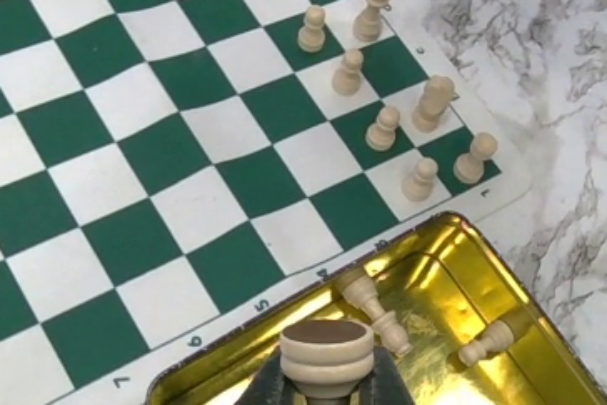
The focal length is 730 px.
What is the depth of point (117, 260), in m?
0.352
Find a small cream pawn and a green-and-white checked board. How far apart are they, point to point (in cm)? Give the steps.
Small cream pawn: pixel (472, 160), depth: about 40.9 cm
Green-and-white checked board: pixel (99, 174), depth: about 36.8 cm
Difference across the image: about 19.7 cm
Depth difference = 40.9 - 36.8 = 4.1 cm
Total distance = sqrt(difference across the image^2 + depth difference^2) = sqrt(19.7^2 + 4.1^2) = 20.1 cm
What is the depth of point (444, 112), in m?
0.432
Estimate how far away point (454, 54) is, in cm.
45.5
